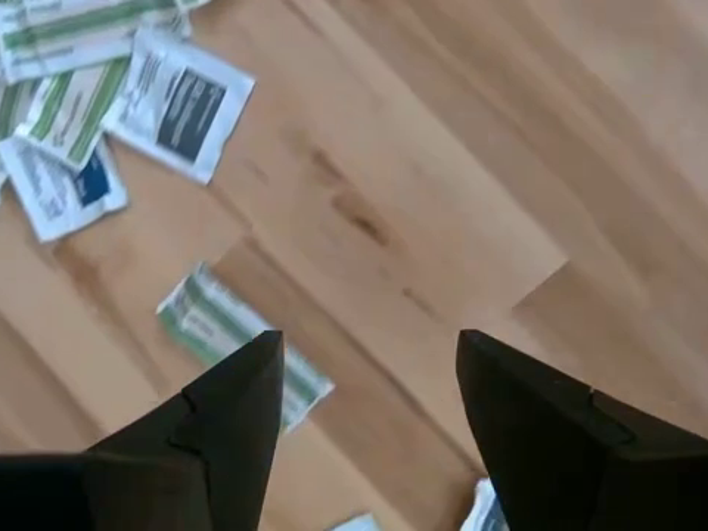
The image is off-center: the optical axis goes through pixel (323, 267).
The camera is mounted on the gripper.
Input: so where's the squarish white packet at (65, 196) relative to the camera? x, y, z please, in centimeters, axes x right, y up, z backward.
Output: (-12.6, 3.4, -22.7)
